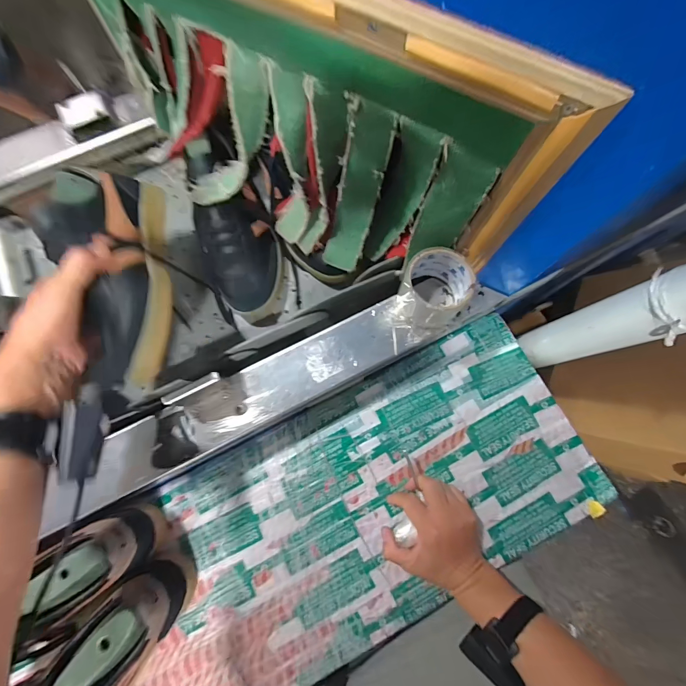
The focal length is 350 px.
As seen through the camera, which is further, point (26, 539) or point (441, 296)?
point (441, 296)

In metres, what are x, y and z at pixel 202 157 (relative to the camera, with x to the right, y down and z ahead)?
(-0.181, -0.239, 0.455)

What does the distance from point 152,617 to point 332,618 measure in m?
0.22

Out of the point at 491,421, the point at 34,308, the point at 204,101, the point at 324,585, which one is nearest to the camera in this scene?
the point at 34,308

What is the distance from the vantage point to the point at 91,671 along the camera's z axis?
0.36 meters

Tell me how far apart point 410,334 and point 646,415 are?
0.45 m

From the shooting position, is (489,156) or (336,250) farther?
(336,250)

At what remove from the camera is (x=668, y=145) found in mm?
301

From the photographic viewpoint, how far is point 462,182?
0.36 metres

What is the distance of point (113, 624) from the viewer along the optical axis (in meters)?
0.38

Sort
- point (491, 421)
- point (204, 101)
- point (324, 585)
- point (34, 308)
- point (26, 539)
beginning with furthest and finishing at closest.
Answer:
1. point (491, 421)
2. point (324, 585)
3. point (204, 101)
4. point (34, 308)
5. point (26, 539)

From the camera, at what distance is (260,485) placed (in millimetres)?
515

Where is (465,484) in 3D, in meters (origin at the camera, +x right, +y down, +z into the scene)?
(0.180, 0.208, 0.521)

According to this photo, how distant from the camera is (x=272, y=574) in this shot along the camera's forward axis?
488mm

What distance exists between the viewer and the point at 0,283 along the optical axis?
0.51 m

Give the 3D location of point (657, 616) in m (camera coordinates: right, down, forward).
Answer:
(0.982, 0.853, 1.103)

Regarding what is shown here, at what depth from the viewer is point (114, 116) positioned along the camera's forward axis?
564 mm

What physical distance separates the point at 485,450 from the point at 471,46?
0.48 m

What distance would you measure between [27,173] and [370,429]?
684mm

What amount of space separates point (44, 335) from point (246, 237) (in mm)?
263

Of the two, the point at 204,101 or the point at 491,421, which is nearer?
the point at 204,101

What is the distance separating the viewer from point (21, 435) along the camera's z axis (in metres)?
0.30

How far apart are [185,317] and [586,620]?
57.06 inches
